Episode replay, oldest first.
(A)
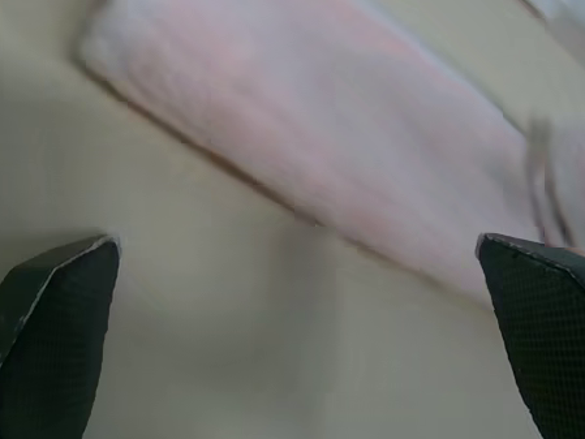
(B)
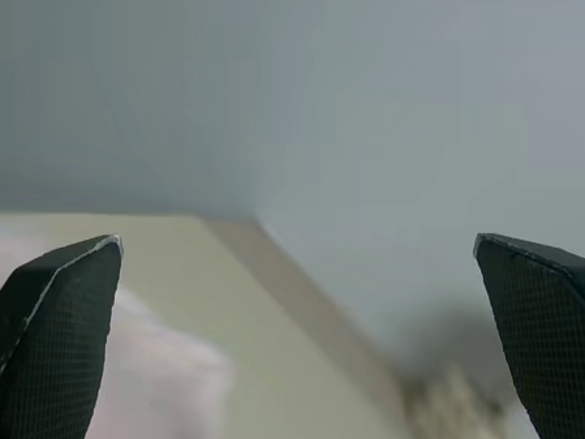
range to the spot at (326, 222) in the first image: 13.8 centimetres
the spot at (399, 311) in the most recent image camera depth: 81.9 centimetres
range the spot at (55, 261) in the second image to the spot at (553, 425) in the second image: 8.0 centimetres
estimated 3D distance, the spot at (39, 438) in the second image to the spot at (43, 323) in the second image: 1.5 centimetres
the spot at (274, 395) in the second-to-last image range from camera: 10.8 centimetres
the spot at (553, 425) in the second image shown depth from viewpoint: 8.0 centimetres
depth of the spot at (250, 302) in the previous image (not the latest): 11.4 centimetres
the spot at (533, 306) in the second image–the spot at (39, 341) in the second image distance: 7.4 centimetres
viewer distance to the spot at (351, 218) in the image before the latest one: 14.3 centimetres
